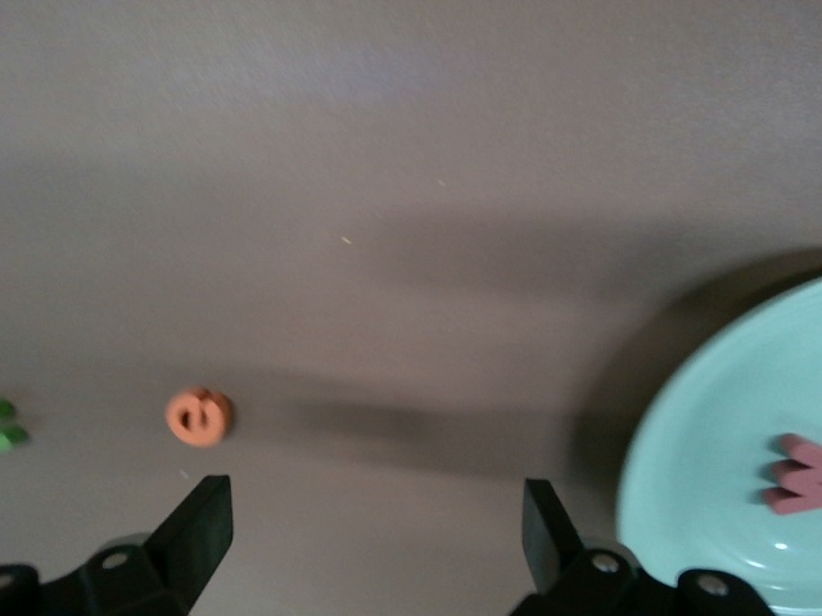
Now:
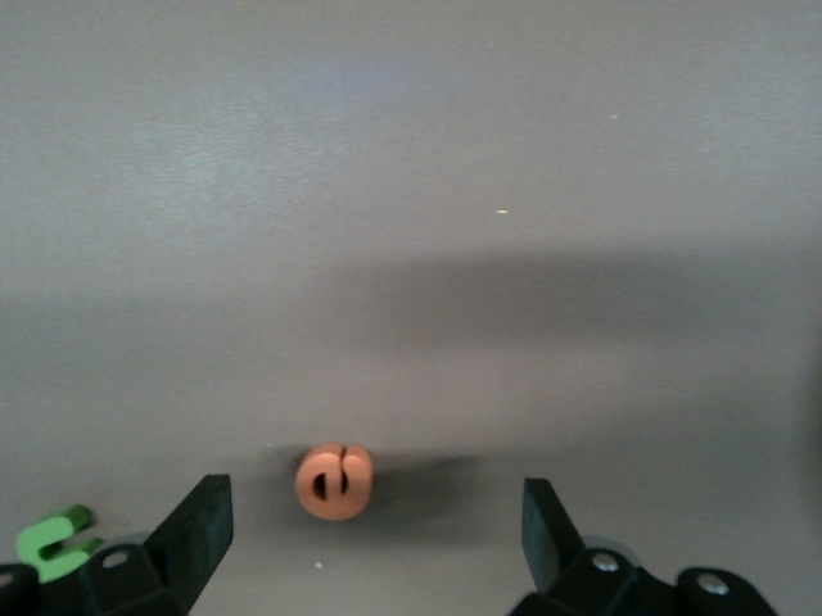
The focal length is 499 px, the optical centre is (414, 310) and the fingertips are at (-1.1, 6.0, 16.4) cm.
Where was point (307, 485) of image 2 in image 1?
[175, 414]
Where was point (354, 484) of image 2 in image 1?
[211, 422]
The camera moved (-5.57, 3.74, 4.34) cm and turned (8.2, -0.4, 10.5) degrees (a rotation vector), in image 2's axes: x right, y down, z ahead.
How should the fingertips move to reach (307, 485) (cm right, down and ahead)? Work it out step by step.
Match in image 1: (175, 414)
Lens distortion: small
Corrected for the turn = (175, 414) rotated by (-8.2, 0.4, -10.5) degrees = (199, 535)
Parallax in x = 199 - 307 = -108 px
Pixels from centre = 199 - 414 = -215 px
Depth = (focal length * move right - pixels from centre * move ahead) / parallax = (499 * (-5.57) - (-215) * 4.34) / (-108) = (-2779.43 - (-933.1)) / (-108) = -1846.33 / (-108) = 17.1 cm
Right of the camera = (x - centre x) * depth / focal length = (307 - 414) * 17.1 / 499 = -3.7 cm
Down from the camera = (y - centre y) * depth / focal length = (485 - 310) * 17.1 / 499 = 6.0 cm
Offset = (right, down, depth) - fingertips = (-3.7, 6.0, 17.1) - (-1.1, 6.0, 16.4) = (-2.6, 0.0, 0.7) cm
Between the fingers? maybe
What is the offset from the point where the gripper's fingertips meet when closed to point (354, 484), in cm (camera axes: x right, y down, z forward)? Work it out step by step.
Match in image 1: (211, 422)
Lens distortion: small
Corrected for the turn = (211, 422) rotated by (-8.2, 0.4, -10.5) degrees = (237, 537)
Parallax in x = 237 - 354 = -117 px
Pixels from centre = 237 - 414 = -177 px
Depth = (focal length * move right - pixels from centre * move ahead) / parallax = (499 * (-5.57) - (-177) * 4.34) / (-117) = (-2779.43 - (-768.18)) / (-117) = -2011.25 / (-117) = 17.2 cm
Right of the camera = (x - centre x) * depth / focal length = (354 - 414) * 17.2 / 499 = -2.1 cm
Down from the camera = (y - centre y) * depth / focal length = (484 - 310) * 17.2 / 499 = 6.0 cm
Offset = (right, down, depth) - fingertips = (-2.1, 6.0, 17.2) - (-1.1, 6.0, 16.4) = (-1.0, 0.0, 0.8) cm
Between the fingers? maybe
